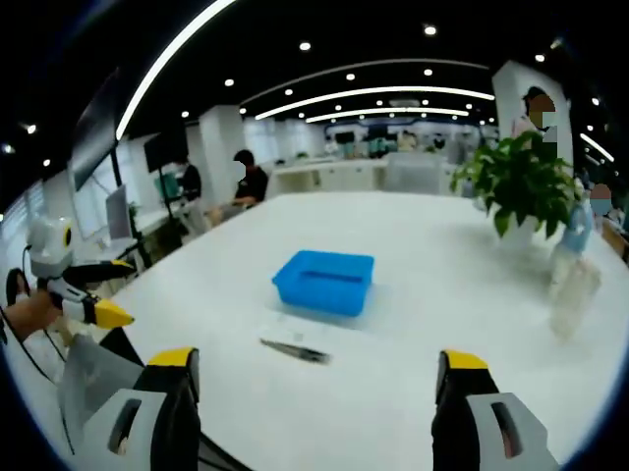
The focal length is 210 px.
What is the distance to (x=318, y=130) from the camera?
4967mm

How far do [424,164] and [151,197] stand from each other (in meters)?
4.057

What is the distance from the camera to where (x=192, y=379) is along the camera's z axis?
7.0 cm

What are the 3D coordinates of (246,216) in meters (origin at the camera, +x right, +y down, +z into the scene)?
(-0.346, -0.163, 0.961)

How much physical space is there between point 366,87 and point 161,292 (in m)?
4.698

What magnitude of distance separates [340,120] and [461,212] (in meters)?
5.111

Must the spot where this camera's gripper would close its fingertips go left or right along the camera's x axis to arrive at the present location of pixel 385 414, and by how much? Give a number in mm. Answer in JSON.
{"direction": "right", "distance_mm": 78}

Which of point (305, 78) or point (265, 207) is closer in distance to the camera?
point (265, 207)

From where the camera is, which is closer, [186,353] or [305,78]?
[186,353]

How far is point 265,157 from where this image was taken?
4.643 metres

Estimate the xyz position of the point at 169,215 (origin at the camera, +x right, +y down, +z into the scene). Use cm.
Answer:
(-140.8, -32.9, 159.7)

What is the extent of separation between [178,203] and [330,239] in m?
2.147

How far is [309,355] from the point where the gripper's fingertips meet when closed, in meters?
0.184

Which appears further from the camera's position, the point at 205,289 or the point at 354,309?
the point at 205,289

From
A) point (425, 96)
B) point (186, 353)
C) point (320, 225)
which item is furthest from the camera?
point (425, 96)

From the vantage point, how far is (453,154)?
8.389 feet

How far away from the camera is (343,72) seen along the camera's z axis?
2667 millimetres

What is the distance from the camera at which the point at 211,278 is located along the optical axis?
50.8 centimetres

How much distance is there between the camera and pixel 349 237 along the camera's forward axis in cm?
60.4

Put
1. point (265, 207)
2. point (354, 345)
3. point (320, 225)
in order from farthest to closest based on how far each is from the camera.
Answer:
point (265, 207)
point (320, 225)
point (354, 345)

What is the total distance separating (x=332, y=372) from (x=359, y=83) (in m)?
4.621

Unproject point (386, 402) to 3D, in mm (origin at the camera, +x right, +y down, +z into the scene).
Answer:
(85, 189, 195)

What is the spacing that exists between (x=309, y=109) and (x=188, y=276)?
549.4 cm

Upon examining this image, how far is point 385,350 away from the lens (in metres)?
0.267

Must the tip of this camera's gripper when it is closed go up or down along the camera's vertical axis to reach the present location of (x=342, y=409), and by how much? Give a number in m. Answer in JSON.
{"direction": "down", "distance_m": 0.134}

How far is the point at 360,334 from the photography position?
0.998ft

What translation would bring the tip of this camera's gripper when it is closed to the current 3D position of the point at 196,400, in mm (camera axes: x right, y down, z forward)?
(-59, 7, -62)
